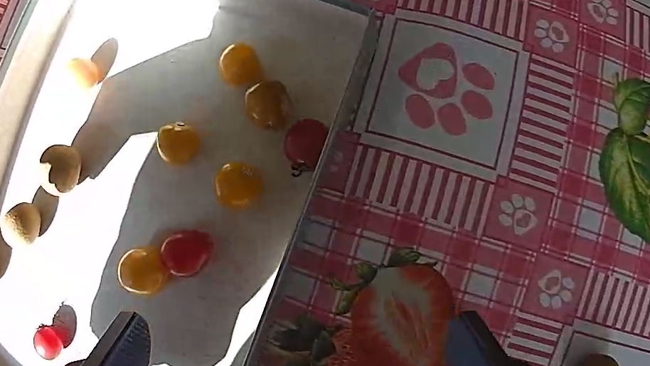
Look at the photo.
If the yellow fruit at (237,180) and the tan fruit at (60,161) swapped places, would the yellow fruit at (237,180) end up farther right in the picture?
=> no
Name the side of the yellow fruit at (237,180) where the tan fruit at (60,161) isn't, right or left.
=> right
